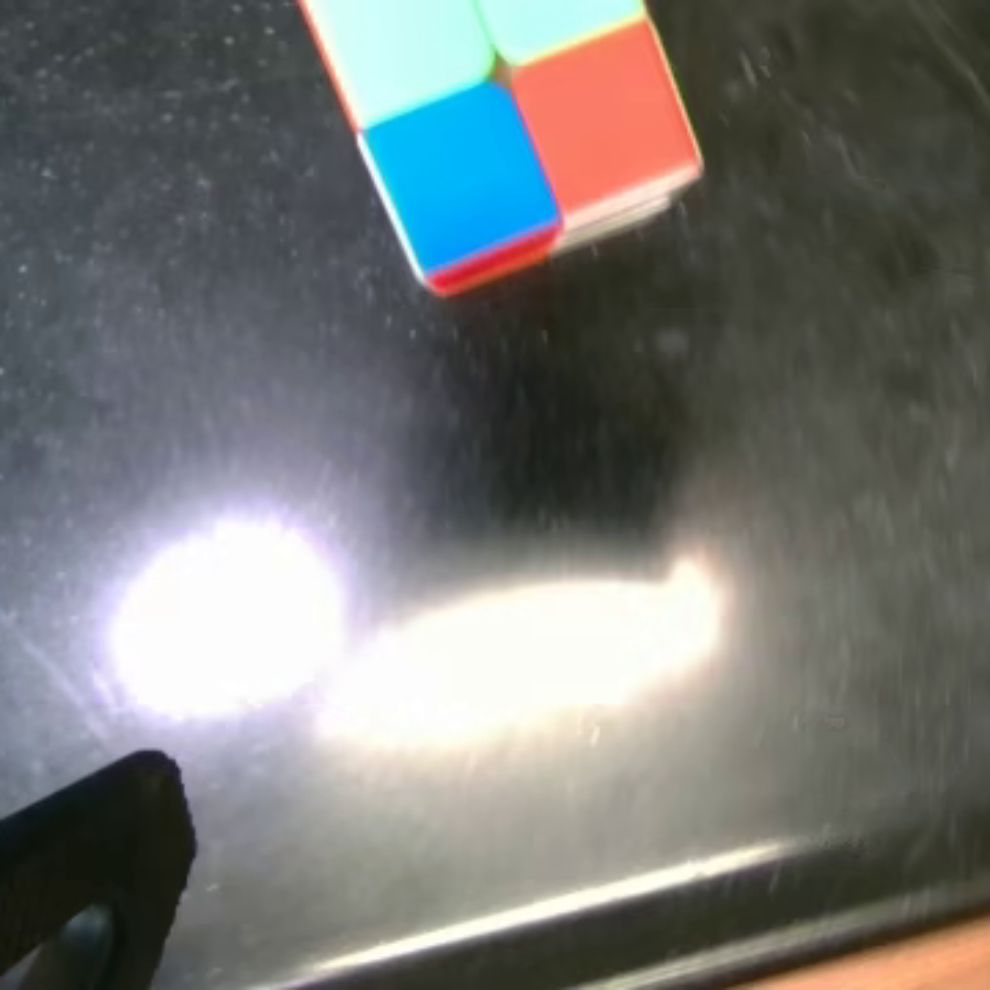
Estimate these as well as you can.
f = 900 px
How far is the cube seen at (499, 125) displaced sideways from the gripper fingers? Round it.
That's 2 cm to the left.
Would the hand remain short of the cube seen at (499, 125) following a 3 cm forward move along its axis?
Yes.
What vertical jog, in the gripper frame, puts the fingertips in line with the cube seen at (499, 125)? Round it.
Shift 6 cm up.
